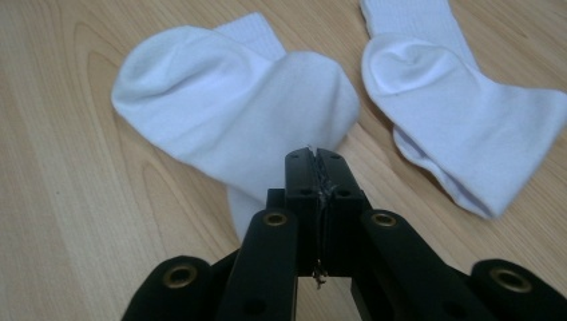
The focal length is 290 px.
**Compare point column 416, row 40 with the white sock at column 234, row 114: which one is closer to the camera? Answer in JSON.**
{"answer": "white sock at column 234, row 114"}

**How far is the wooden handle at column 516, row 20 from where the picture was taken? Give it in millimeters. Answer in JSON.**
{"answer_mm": null}

